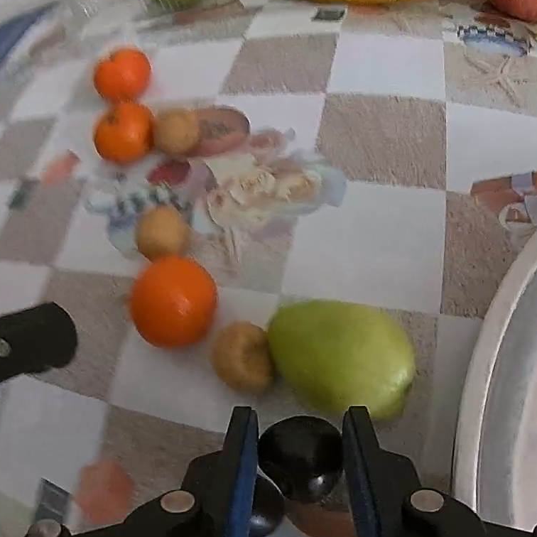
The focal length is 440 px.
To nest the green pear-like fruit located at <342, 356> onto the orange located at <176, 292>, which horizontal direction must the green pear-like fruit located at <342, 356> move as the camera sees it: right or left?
Left
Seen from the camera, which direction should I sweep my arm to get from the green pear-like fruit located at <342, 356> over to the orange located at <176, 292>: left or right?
Left
